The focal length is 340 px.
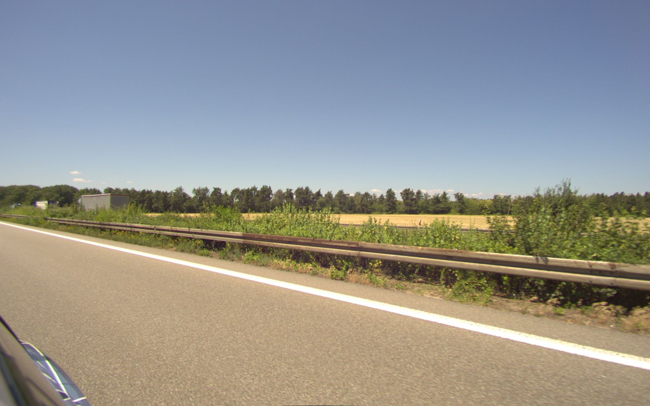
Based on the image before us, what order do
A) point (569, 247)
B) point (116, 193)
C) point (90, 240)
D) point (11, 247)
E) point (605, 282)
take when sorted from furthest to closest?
point (116, 193)
point (90, 240)
point (11, 247)
point (569, 247)
point (605, 282)

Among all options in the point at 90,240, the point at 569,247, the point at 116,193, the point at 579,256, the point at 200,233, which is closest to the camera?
the point at 579,256

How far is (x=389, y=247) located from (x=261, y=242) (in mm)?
3881

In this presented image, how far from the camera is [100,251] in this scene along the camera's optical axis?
11.5 m

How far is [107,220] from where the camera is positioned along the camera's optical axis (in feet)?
55.7

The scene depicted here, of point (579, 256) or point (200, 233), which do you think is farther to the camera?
point (200, 233)

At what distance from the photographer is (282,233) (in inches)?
346

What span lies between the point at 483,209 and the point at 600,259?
7.58ft

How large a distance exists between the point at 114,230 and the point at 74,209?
12.0 metres

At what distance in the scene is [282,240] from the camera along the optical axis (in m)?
8.48

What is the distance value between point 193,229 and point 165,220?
4.09m

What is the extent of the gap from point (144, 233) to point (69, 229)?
11.1m

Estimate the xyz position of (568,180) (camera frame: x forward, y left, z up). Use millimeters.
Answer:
(23654, -17393, 1423)

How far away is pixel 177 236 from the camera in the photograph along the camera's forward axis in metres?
12.4

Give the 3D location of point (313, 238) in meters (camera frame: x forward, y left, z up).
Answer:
(8.87, 0.17, -0.94)

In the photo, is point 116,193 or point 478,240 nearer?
point 478,240

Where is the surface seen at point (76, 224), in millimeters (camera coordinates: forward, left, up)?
(20781, 15014, -1343)

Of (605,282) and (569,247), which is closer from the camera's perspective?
(605,282)

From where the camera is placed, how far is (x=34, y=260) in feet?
31.6

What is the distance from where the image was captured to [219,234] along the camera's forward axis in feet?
33.6

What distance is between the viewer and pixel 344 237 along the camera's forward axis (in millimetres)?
7608

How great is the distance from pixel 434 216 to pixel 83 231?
1987cm

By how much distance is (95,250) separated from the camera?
1168cm
